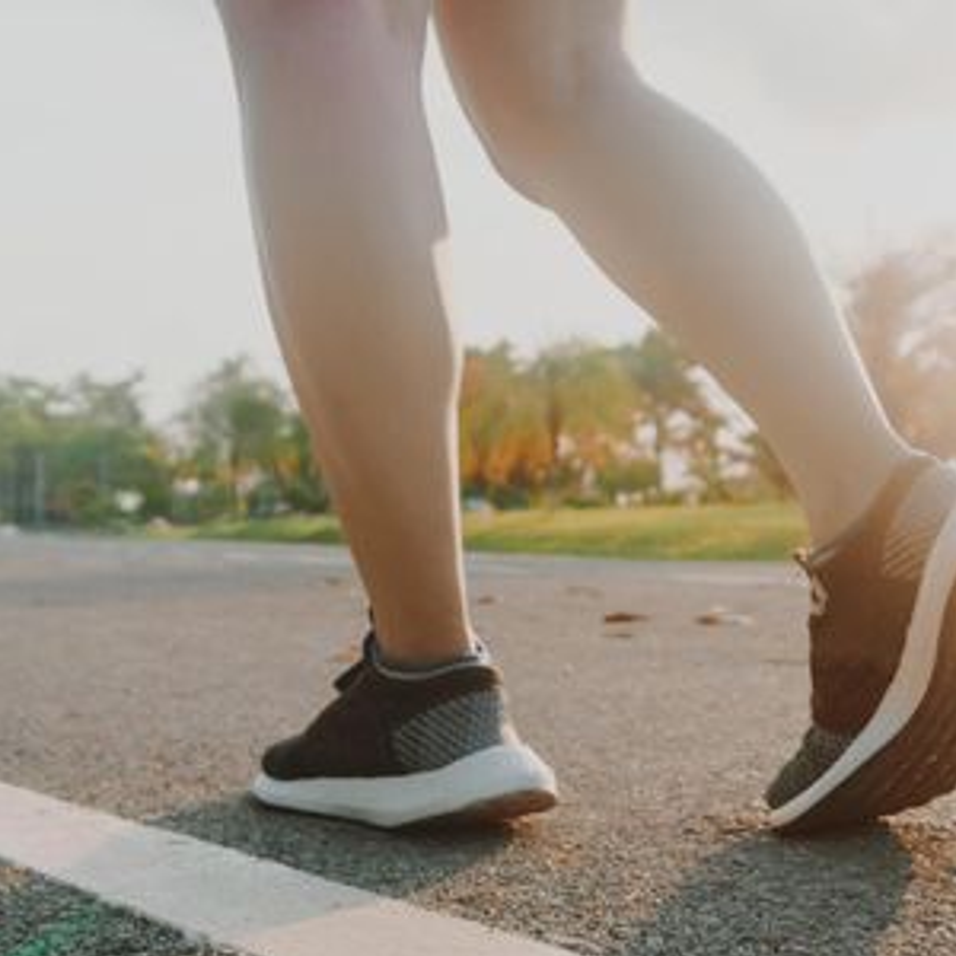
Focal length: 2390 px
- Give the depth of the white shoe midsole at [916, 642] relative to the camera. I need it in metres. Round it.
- approximately 1.4 metres
